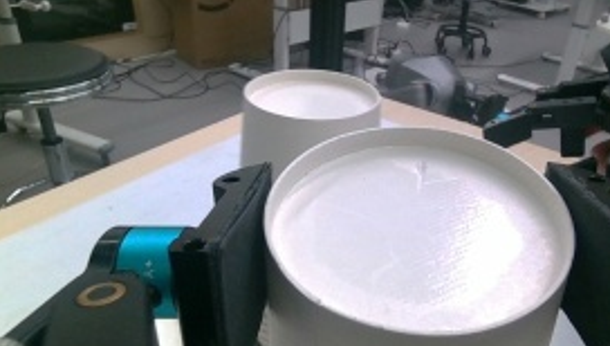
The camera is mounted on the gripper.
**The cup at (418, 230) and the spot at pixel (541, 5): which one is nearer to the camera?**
The cup at (418, 230).

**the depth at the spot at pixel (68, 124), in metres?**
2.068 m.

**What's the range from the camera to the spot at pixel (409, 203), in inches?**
3.6 in.

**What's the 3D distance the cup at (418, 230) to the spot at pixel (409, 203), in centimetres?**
0.7 cm.

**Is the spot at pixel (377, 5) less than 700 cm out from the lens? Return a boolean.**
True

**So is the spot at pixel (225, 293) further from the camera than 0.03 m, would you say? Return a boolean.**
True

